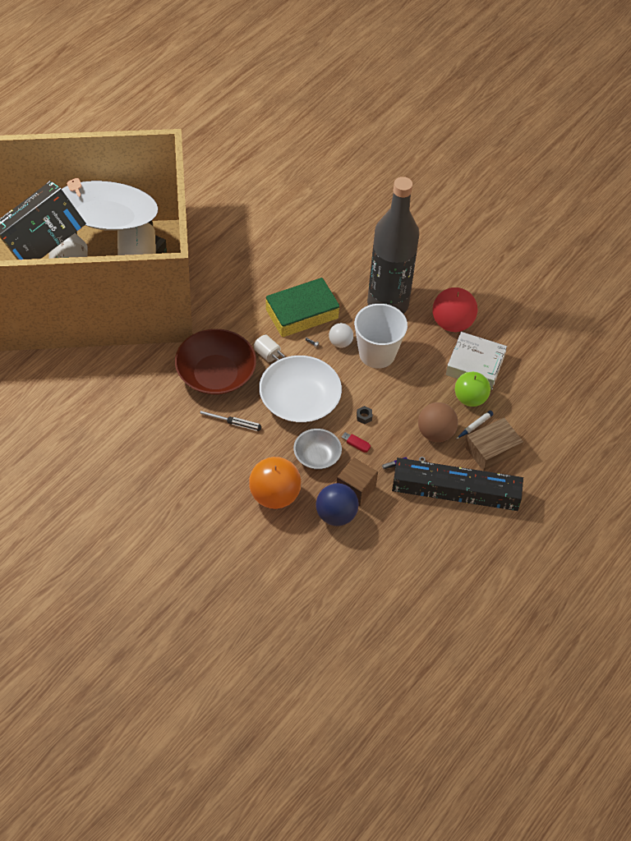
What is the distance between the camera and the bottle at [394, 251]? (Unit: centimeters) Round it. approximately 234 cm
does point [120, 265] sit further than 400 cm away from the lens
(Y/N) N
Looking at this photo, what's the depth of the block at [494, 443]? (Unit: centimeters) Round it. approximately 229 cm
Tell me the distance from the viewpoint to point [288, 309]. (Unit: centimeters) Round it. approximately 244 cm
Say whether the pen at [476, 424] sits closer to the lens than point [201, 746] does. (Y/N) N
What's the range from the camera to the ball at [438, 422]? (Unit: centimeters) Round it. approximately 228 cm
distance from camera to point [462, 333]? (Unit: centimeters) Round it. approximately 243 cm
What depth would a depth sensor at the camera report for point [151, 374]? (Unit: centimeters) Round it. approximately 239 cm
